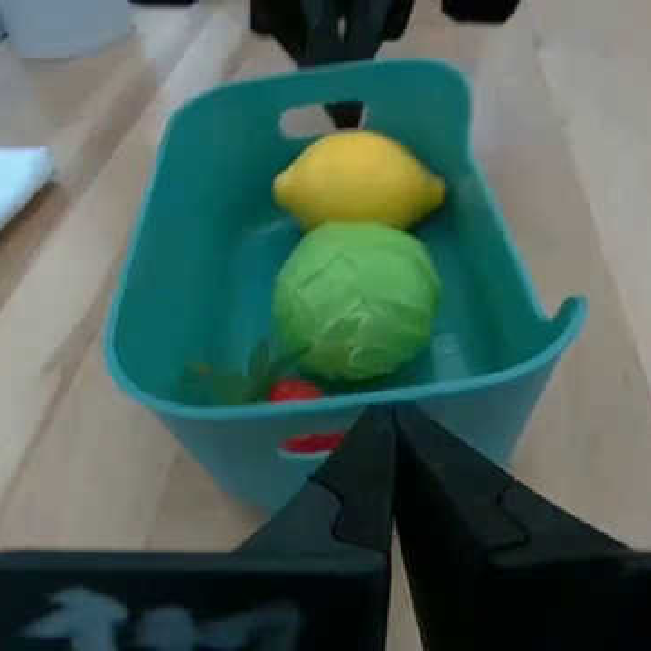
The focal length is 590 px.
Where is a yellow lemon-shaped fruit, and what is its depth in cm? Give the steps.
Location: (355, 181)
Opposite edges: (275, 179), (440, 179)
Size in the image = 440 − 275 = 165 px
Actual size ≈ 6.2 cm
Depth = focal length × actual size / size in the image = 590 × 6.2 / 165 = 22.2 cm
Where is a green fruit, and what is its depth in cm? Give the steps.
Location: (358, 286)
Opposite edges: (273, 301), (436, 301)
Size in the image = 436 − 273 = 163 px
Actual size ≈ 4.8 cm
Depth = focal length × actual size / size in the image = 590 × 4.8 / 163 = 17.4 cm
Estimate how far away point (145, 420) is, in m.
0.19
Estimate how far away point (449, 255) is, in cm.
22.3
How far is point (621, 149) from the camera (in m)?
0.27
